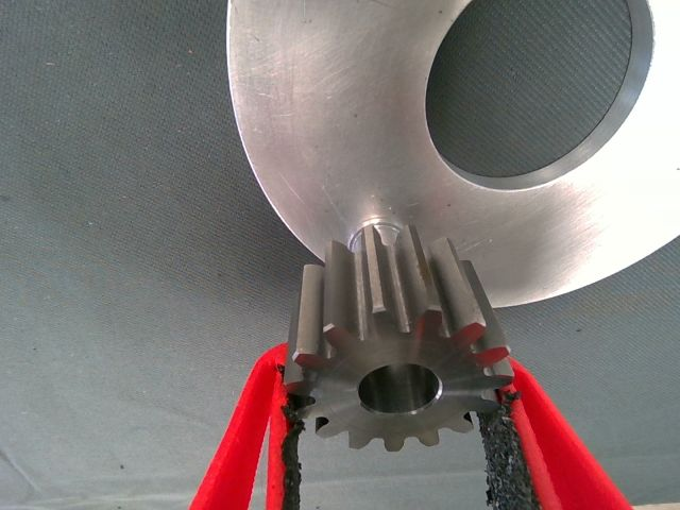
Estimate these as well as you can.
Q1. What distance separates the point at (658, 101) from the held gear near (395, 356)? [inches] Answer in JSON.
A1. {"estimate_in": 3.4}

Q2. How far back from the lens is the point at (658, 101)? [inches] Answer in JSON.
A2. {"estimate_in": 3.7}

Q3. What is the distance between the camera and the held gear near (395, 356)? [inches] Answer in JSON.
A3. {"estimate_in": 2.8}

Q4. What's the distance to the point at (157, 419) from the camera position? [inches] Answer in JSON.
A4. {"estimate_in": 6.7}

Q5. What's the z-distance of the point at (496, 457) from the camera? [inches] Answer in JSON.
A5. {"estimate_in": 3.0}

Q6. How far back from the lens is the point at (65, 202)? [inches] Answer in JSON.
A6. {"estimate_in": 4.3}

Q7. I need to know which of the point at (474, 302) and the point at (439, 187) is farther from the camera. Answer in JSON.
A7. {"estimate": "point at (439, 187)"}

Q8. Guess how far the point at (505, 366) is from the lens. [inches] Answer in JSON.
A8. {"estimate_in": 3.0}

